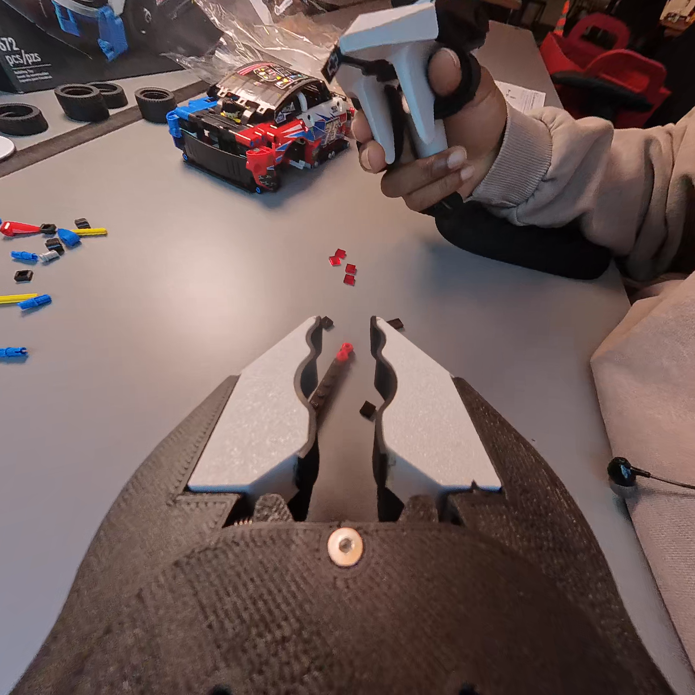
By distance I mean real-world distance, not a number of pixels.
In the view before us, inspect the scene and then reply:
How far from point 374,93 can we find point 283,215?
139mm

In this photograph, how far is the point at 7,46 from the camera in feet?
1.058

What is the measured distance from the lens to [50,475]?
5.55 inches

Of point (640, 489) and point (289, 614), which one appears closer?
point (289, 614)

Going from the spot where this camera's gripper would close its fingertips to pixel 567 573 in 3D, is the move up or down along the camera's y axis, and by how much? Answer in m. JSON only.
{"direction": "down", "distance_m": 0.053}

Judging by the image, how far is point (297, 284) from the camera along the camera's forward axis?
0.237 meters

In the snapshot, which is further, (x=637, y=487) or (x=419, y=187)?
(x=419, y=187)

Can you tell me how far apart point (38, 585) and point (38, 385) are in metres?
0.100

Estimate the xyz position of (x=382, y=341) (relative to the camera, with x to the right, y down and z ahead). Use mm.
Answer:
(14, -3, 116)

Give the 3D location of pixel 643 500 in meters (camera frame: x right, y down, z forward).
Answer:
(0.172, 0.088, 0.169)

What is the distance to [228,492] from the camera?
6.3 centimetres

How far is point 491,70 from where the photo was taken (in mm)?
659

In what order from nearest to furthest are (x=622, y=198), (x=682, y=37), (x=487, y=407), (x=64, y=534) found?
(x=487, y=407) < (x=64, y=534) < (x=622, y=198) < (x=682, y=37)

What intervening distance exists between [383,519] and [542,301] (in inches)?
9.41

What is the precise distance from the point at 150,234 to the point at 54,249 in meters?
0.064

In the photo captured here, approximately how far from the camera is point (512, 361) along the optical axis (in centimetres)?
22.3

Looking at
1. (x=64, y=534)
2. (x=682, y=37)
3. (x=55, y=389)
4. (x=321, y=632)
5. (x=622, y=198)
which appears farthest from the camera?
(x=682, y=37)

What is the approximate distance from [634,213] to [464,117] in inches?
7.84

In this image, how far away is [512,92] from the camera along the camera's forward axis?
0.575 meters

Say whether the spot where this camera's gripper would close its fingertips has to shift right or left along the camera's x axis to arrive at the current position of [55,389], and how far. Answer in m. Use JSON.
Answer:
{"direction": "left", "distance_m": 0.164}

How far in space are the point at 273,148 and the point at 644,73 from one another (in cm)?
102.7

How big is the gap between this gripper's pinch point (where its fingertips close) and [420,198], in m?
0.140

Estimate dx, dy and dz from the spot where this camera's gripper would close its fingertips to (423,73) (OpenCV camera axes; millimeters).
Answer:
(44, -144, 16)

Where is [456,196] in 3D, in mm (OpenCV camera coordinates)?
(88, -122, 236)

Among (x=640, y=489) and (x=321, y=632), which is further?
(x=640, y=489)

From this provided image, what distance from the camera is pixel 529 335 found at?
241mm

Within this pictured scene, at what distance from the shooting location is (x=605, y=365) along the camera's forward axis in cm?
21.6
